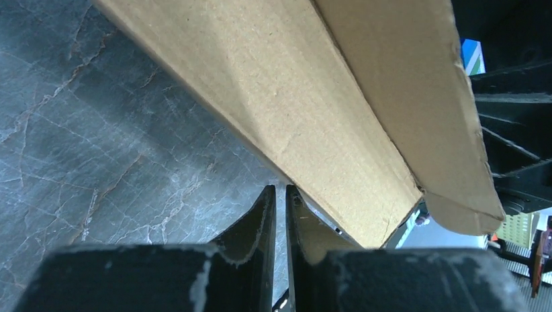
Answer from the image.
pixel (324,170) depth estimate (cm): 14.2
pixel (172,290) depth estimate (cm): 3.2
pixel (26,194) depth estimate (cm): 13.3
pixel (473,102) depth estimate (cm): 11.4
